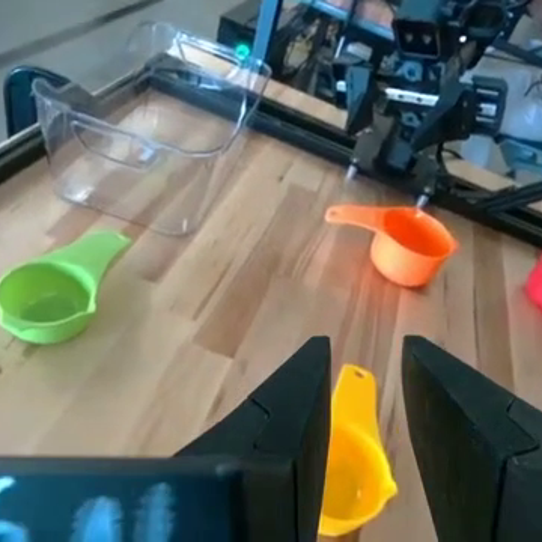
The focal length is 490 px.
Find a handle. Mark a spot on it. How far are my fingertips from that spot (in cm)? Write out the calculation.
Where the fingertips would meet: pixel (372, 361), depth ~ 11.0 cm
Handle: pixel (356, 216), depth ~ 53.0 cm
Ahead = object depth - fingertip depth = 53.0 - 11.0 = 42.0 cm
Right of the fingertips ~ 2.1 cm
Down from the fingertips ~ -8.4 cm
Total distance = sqrt(ahead**2 + right**2 + down**2) = sqrt(42.0**2 + 2.1**2 + (-8.4)**2) = 42.9 cm
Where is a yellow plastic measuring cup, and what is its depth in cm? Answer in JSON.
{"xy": [359, 481], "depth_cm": 33.7}
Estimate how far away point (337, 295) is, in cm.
50.3
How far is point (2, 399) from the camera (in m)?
0.33
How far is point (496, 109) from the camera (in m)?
0.47
